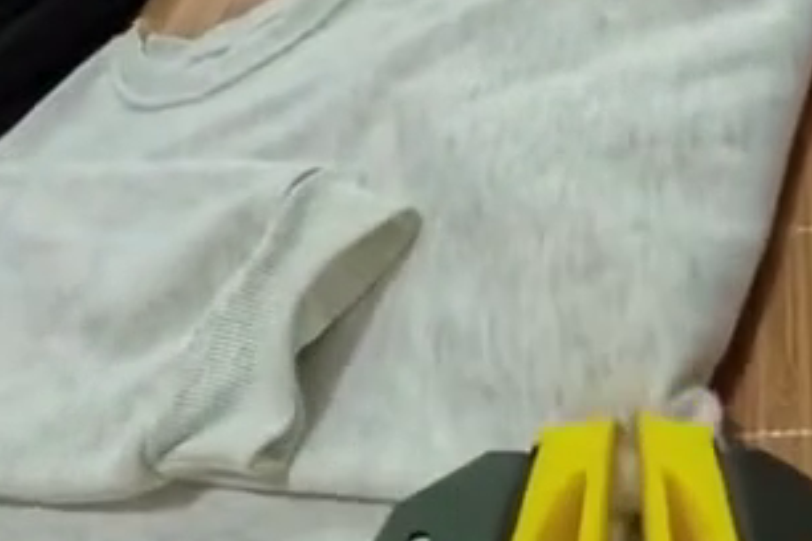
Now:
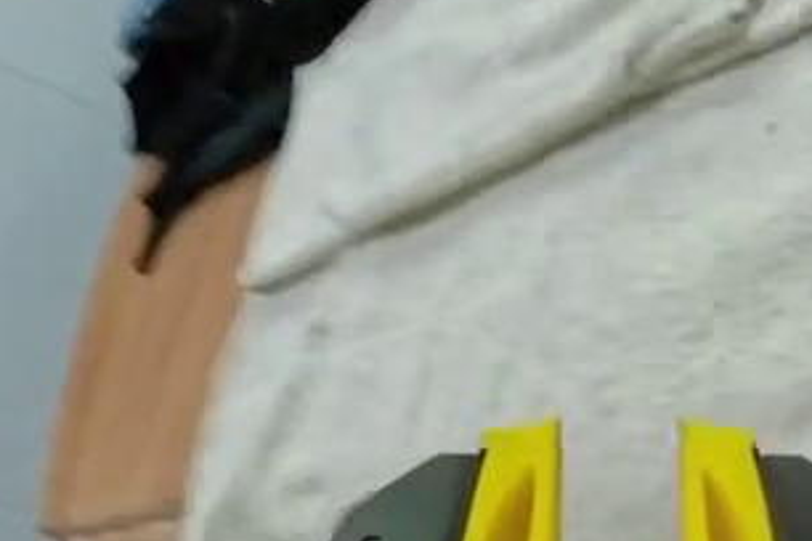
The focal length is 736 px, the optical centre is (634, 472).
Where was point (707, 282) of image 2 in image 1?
out of view
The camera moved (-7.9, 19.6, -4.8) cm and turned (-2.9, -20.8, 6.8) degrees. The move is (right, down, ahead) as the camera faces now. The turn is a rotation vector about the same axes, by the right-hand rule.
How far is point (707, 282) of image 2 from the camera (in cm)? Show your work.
Match in image 1: out of view, so can't triangulate
Depth ≈ 28.7 cm
